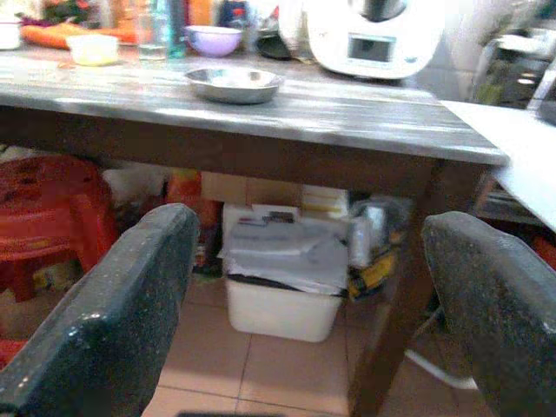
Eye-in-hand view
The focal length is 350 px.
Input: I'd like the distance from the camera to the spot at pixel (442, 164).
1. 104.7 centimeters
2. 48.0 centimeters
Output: 2
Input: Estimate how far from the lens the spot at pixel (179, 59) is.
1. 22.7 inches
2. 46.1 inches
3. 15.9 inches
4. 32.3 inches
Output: 4
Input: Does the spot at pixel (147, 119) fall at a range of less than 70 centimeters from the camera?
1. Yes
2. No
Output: 1
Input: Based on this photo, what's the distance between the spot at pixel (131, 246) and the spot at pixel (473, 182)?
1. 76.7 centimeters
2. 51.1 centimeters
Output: 2
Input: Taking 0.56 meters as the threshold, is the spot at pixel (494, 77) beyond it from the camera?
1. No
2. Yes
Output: 2
